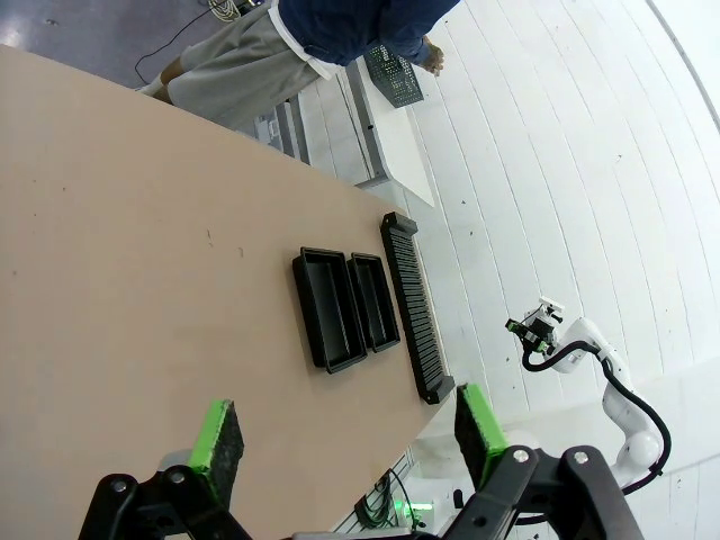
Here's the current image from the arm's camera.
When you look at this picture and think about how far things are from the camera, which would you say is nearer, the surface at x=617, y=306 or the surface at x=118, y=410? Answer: In the comparison between the surface at x=617, y=306 and the surface at x=118, y=410, the closer to the camera is the surface at x=118, y=410.
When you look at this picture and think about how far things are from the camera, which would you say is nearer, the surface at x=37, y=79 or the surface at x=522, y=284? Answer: In the comparison between the surface at x=37, y=79 and the surface at x=522, y=284, the closer to the camera is the surface at x=37, y=79.
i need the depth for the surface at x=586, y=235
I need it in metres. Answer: Seen from the camera, the surface at x=586, y=235 lies at a depth of 1.78 metres.
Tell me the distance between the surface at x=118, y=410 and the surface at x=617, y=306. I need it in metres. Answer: distance from the surface at x=118, y=410 to the surface at x=617, y=306 is roughly 2.02 metres
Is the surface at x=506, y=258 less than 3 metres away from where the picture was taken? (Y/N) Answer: Y
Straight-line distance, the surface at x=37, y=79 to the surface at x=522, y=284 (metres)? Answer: Straight-line distance, the surface at x=37, y=79 to the surface at x=522, y=284: 2.02 metres.
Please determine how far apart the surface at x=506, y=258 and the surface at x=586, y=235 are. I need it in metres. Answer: Going straight from the surface at x=506, y=258 to the surface at x=586, y=235 covers 0.43 metres.
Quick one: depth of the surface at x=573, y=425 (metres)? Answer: From the lens, the surface at x=573, y=425 is about 1.75 metres away.
